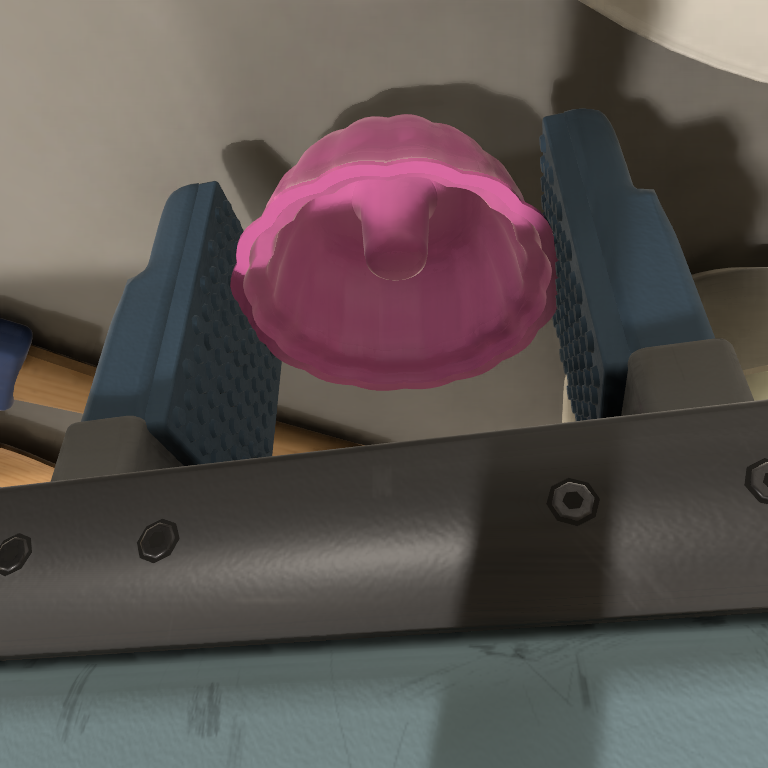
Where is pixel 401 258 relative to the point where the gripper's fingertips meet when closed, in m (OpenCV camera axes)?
(0.001, 0.007, -0.005)

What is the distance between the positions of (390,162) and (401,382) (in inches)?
2.20

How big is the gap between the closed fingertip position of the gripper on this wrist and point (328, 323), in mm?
25

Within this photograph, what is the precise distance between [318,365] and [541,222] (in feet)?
0.182

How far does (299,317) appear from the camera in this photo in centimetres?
13.3

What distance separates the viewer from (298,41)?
118 millimetres

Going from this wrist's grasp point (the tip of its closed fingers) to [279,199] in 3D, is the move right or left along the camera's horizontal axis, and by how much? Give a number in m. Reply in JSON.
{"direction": "left", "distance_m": 0.018}

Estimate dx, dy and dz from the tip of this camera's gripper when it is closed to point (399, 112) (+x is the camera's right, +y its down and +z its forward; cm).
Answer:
(0.1, -2.4, 0.2)

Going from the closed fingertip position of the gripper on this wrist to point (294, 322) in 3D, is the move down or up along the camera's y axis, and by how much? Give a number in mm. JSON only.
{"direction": "down", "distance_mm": 18}

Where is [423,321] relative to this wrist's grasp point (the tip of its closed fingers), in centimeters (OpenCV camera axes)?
(0.7, 1.7, 1.6)

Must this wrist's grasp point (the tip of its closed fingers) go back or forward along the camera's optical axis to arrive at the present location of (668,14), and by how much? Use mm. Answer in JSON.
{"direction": "back", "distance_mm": 37}

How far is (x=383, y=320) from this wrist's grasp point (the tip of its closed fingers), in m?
0.024

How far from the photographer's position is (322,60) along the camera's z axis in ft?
0.397

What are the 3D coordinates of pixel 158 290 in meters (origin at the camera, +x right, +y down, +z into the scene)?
(-0.035, -0.015, 0.102)

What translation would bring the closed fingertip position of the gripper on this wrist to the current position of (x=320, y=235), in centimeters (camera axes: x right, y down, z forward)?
(-1.6, -0.1, 1.2)

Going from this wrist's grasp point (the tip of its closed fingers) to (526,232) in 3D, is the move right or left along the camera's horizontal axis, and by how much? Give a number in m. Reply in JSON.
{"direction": "right", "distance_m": 0.022}

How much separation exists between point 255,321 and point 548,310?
55 mm

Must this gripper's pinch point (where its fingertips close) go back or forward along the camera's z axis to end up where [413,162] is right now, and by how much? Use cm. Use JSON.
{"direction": "back", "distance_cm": 3.3}

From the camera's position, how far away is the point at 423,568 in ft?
0.203

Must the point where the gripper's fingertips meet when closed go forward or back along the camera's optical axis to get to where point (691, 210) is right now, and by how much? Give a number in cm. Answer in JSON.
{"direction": "forward", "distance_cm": 2.3}
